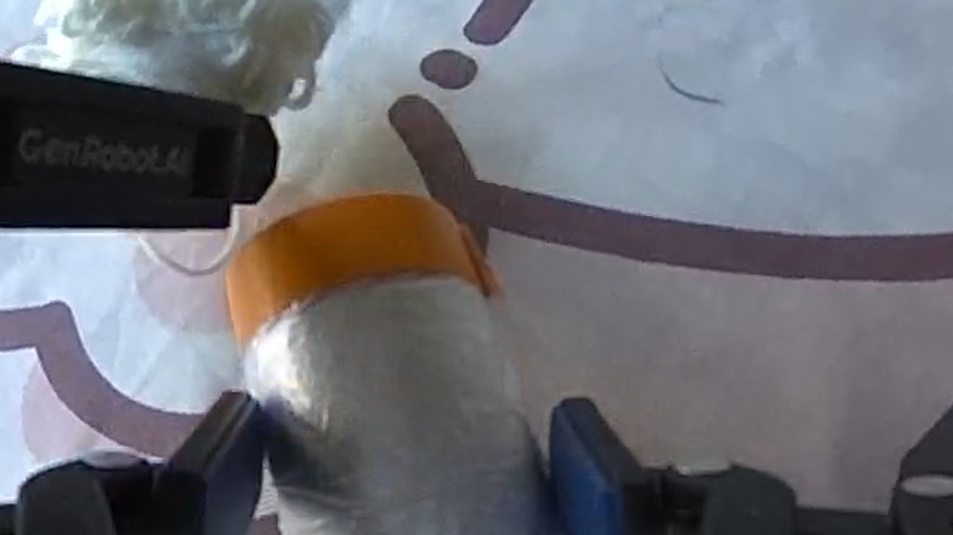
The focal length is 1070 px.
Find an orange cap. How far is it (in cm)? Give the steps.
Pixel: (379, 233)
Edge pixels: (226, 284), (469, 235)
Span in the image = √((469 - 226)² + (284 - 235)²) = 248 px
Actual span ≈ 3.6 cm
Depth = focal length · actual span / span in the image = 1070 · 3.6 / 248 = 15.5 cm
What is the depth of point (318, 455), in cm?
12.9
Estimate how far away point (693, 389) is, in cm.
21.4
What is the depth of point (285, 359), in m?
0.14
